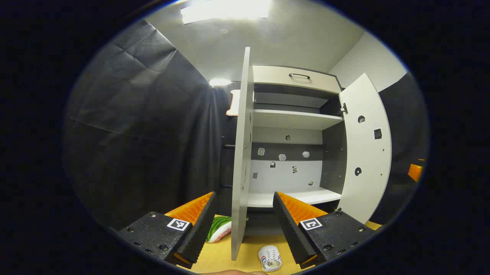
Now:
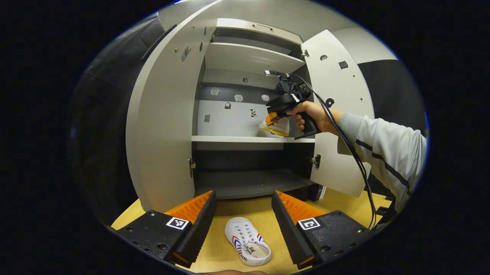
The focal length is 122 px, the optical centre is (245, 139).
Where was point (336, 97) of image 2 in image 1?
[363, 168]
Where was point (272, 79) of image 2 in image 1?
[312, 132]
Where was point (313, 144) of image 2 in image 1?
[338, 200]
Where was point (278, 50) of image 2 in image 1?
[317, 102]
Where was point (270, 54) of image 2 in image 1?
[310, 117]
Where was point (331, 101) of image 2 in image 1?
[359, 171]
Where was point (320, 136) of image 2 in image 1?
[345, 198]
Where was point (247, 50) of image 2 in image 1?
[290, 117]
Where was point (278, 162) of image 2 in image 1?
hidden
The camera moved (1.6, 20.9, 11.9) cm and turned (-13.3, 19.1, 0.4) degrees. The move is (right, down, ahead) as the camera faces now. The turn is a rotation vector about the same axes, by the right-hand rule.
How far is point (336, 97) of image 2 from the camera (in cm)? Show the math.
In image 1: (363, 168)
Lens distortion: too large to triangulate
Estimated depth ≈ 31.8 cm
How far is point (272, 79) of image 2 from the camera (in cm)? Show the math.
In image 1: (312, 132)
Lens distortion: too large to triangulate
Estimated depth ≈ 69.8 cm
